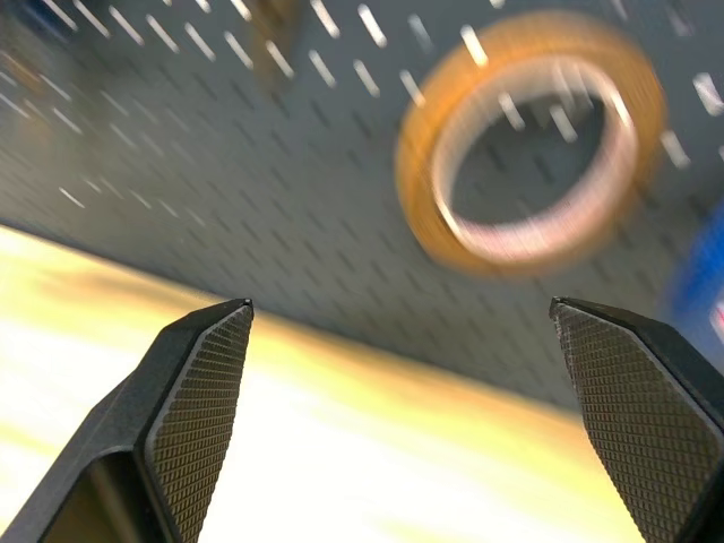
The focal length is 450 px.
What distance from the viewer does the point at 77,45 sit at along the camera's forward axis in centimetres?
25.5

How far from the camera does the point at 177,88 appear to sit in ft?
0.829

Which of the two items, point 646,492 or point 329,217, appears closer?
point 646,492

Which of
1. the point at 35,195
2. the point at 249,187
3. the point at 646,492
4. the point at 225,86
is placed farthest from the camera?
the point at 35,195

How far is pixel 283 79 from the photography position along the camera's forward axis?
22.8 cm

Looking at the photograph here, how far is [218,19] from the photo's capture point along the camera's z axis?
219mm

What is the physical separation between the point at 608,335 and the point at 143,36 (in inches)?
10.38

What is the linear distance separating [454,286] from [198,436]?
0.225 m

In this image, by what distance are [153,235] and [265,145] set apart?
0.145 m

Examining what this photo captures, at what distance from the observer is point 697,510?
0.201 feet

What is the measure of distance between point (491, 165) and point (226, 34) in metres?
0.146

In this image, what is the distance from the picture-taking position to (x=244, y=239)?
315 millimetres

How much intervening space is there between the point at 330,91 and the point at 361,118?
2.0 cm

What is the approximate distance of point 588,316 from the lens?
9.0cm

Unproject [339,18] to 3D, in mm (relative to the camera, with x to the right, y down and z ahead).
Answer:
(-7, -114, 199)

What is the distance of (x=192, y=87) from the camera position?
0.815ft

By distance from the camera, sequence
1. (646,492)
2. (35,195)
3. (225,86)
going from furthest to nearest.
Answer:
(35,195) > (225,86) > (646,492)

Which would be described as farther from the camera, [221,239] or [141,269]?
[141,269]

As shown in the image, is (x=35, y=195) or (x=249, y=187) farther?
(x=35, y=195)

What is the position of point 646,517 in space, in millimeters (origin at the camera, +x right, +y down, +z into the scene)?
(47, 40, 71)

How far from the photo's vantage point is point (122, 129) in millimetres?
286

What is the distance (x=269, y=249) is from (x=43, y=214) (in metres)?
0.222

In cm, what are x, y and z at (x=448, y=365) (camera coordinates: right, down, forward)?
(6.8, 7.0, 32.9)
